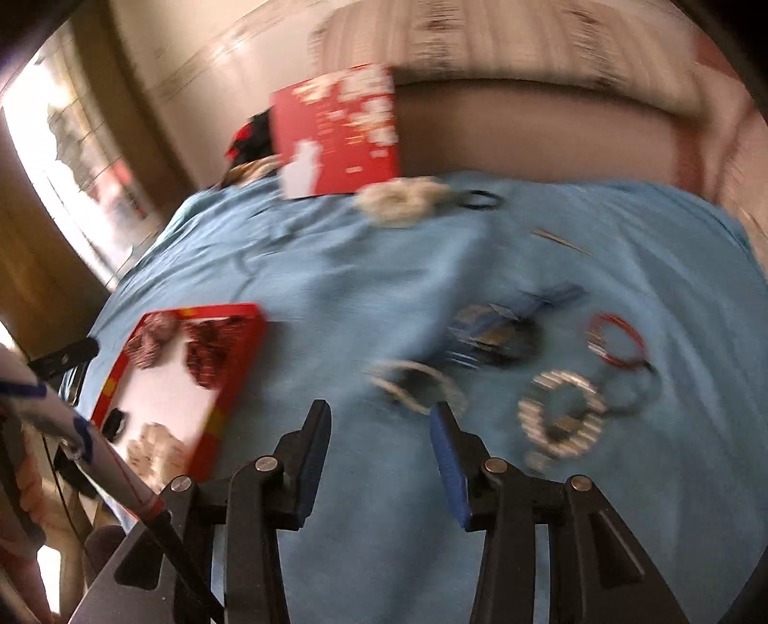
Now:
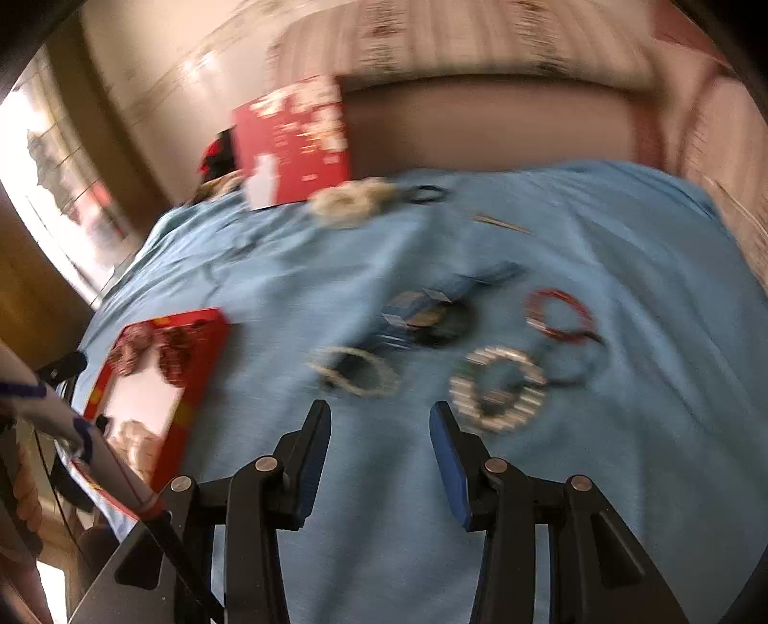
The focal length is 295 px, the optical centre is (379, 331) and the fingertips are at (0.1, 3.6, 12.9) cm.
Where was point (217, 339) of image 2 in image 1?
[255, 339]
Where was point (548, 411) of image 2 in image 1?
[607, 439]
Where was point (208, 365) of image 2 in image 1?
[245, 368]
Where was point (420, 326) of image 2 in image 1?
[489, 344]
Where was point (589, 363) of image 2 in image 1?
[642, 392]
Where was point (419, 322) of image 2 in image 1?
[489, 340]
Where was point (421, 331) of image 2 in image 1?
[489, 350]
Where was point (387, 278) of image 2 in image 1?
[450, 288]
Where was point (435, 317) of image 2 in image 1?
[504, 336]
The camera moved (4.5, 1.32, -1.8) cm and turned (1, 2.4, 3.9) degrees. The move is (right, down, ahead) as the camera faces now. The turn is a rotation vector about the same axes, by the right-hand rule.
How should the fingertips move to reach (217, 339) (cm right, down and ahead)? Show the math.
Match in image 1: (255, 339)
Lens distortion: too large to triangulate
Depth ≈ 30.1 cm
Right of the camera ≈ -18.5 cm
Down from the camera ≈ 1.0 cm
From the fingertips = (right, down, depth) − fingertips = (-18.5, 1.0, 30.1) − (0.1, 3.6, 12.9) = (-18.6, -2.6, 17.2) cm
Is that point where the fingertips would close? no
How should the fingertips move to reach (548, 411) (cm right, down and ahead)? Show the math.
Match in image 1: (607, 439)
Lens distortion: too large to triangulate
Depth ≈ 18.3 cm
Right of the camera ≈ 12.3 cm
Down from the camera ≈ 5.8 cm
From the fingertips = (right, down, depth) − fingertips = (12.3, 5.8, 18.3) − (0.1, 3.6, 12.9) = (12.2, 2.2, 5.4) cm
Is that point where the fingertips would close? no
